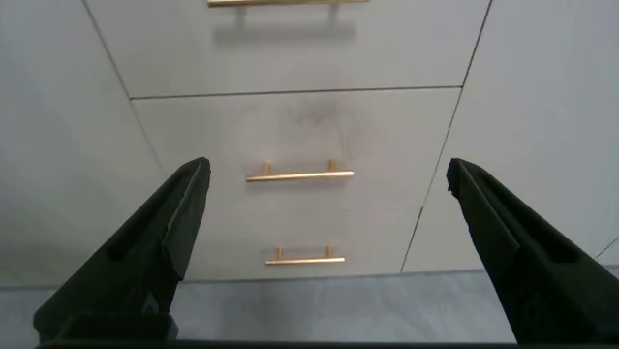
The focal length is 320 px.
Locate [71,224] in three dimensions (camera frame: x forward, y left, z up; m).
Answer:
(0.560, 0.428, -0.090)

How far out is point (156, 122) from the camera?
0.395 metres

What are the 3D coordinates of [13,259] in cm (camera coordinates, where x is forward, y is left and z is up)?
(66.4, 63.2, -18.1)

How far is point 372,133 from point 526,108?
0.656ft

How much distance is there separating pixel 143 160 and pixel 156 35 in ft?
0.621

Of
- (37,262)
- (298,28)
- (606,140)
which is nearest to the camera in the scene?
(298,28)

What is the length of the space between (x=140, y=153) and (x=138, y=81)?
0.115 meters

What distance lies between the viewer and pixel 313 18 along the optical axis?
12.28 inches

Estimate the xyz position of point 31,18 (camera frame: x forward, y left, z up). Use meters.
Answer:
(0.301, 0.269, 0.151)

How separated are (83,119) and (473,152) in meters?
0.525

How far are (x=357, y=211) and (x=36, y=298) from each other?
2.823 ft

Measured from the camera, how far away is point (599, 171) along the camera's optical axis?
0.502 m

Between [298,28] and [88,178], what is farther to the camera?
[88,178]

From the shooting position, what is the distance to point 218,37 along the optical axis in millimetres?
320

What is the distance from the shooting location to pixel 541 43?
343mm

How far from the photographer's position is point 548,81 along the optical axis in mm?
379

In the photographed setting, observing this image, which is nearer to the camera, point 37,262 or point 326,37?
point 326,37

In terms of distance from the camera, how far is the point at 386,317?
2.230 feet

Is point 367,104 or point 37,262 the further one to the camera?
point 37,262

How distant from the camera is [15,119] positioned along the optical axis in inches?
15.17

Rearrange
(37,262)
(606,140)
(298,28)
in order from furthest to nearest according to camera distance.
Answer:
1. (37,262)
2. (606,140)
3. (298,28)

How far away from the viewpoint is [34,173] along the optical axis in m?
0.458

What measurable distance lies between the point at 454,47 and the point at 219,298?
2.337 ft
